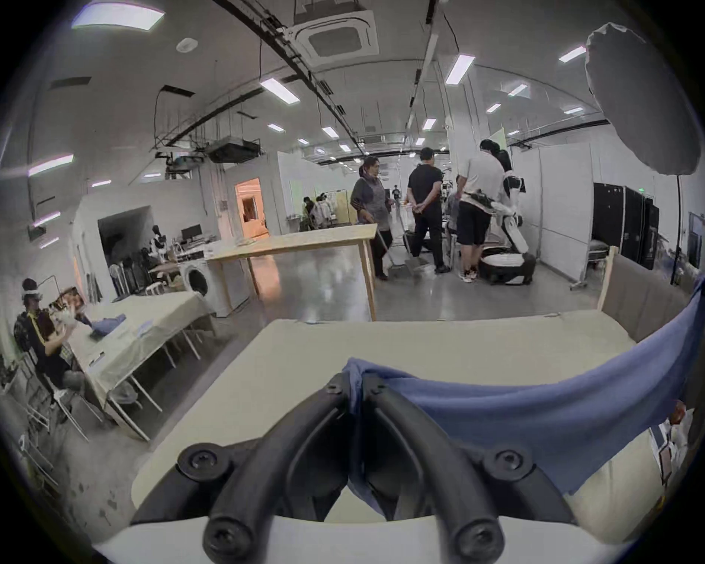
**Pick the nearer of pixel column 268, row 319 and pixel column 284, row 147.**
pixel column 268, row 319

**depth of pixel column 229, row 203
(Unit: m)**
6.51 m

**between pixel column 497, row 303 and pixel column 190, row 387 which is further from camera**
pixel column 497, row 303

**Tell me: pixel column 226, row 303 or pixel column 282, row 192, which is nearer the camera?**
pixel column 226, row 303

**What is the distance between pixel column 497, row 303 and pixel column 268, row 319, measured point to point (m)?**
2.35 m

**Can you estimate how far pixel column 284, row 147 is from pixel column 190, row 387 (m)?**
7.63 m

